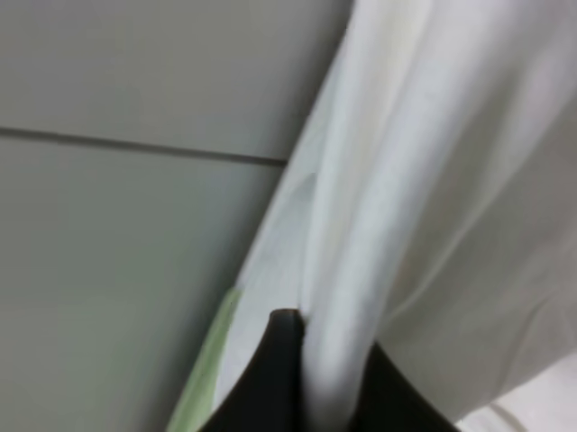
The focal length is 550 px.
Distance of the point at (196, 208) from the lens?
a) 18.7 cm
b) 37.5 cm
c) 26.5 cm
=> b
Camera-to-point at (231, 24) range?
a) 59.7 cm
b) 30.2 cm
=> b
Distance of the point at (250, 49) from the lens?
a) 129.0 cm
b) 15.4 cm
c) 31.3 cm
d) 63.6 cm
=> c
Say the depth of the point at (151, 235).
a) 37.7 cm
b) 26.0 cm
=> a
What's the depth to the point at (387, 373)?
a) 16.2 cm
b) 9.4 cm
=> b
